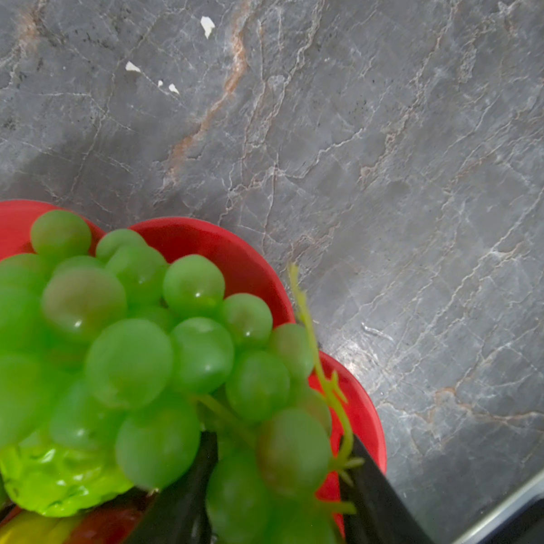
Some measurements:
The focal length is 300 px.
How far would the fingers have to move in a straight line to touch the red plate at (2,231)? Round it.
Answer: 13 centimeters
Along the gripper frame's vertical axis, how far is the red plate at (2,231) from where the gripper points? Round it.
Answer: 5 centimeters up
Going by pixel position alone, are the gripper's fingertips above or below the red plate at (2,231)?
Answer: below
